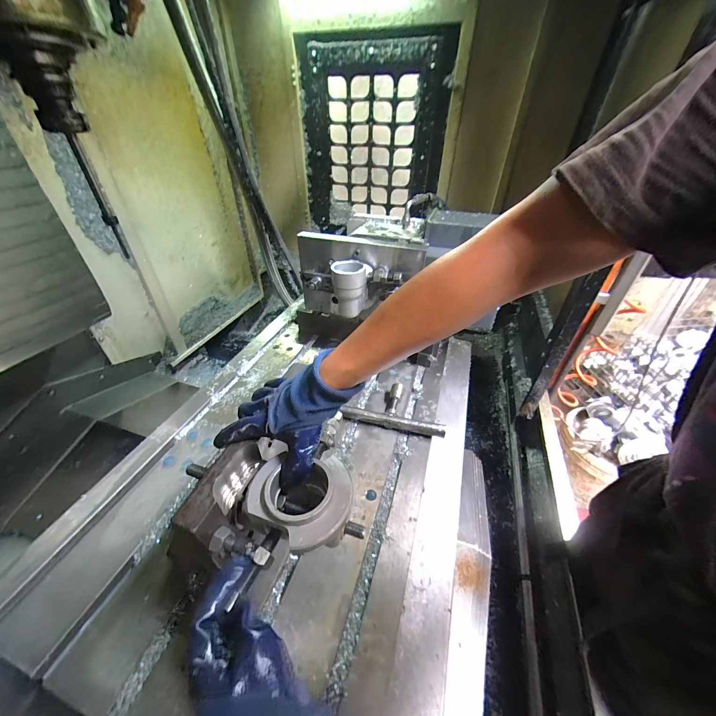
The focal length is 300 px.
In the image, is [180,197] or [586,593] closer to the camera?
[586,593]

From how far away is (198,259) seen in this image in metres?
1.33

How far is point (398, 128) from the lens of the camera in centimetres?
114.3

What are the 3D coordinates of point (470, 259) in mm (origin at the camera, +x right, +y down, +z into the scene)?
(90, -79, 240)

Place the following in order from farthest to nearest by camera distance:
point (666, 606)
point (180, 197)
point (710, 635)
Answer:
point (180, 197), point (666, 606), point (710, 635)

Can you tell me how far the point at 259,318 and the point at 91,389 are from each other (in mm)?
893

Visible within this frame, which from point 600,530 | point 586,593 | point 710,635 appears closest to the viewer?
point 710,635

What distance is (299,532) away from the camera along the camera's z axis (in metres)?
0.30

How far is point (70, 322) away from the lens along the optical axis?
83.4cm

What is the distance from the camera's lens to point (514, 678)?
631 millimetres

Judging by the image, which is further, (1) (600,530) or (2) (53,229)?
(2) (53,229)

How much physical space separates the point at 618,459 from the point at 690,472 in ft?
2.92

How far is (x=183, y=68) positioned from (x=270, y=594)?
1435 millimetres

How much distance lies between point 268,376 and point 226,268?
0.99 meters

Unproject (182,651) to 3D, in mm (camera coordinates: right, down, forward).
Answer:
(-210, 351, 359)

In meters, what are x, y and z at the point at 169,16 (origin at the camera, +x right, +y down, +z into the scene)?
(-0.494, -0.896, 0.788)

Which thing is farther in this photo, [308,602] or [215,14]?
[215,14]

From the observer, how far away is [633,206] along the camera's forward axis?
186mm

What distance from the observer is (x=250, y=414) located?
1.215ft

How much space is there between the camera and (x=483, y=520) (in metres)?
0.72

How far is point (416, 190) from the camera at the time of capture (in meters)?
1.36

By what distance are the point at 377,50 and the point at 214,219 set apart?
885 millimetres

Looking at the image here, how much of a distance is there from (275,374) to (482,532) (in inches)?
23.91
